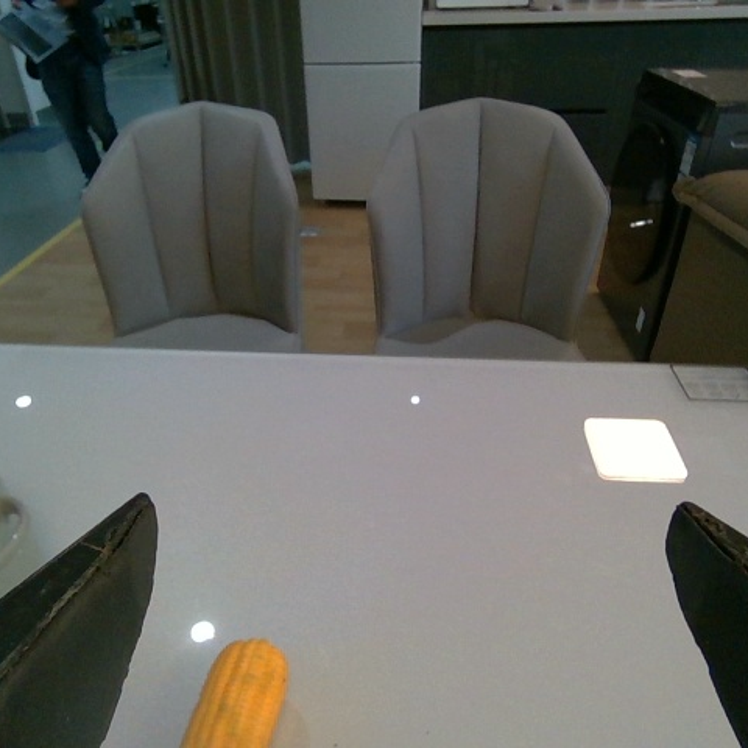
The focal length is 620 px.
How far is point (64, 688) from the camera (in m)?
0.074
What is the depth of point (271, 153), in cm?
110.4
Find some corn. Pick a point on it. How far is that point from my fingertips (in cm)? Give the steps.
Where the fingertips would meet: pixel (409, 520), depth ≈ 10.0 cm
Corn: pixel (240, 702), depth ≈ 37.1 cm
Forward = object depth - fingertip depth = 37.1 - 10.0 = 27.1 cm
Right of the fingertips ≈ -8.0 cm
Down from the fingertips ≈ 17.0 cm
Distance = √(forward² + right² + down²) = √(27.1² + (-8.0)² + 17.0²) = 33.0 cm
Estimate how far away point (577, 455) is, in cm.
64.5
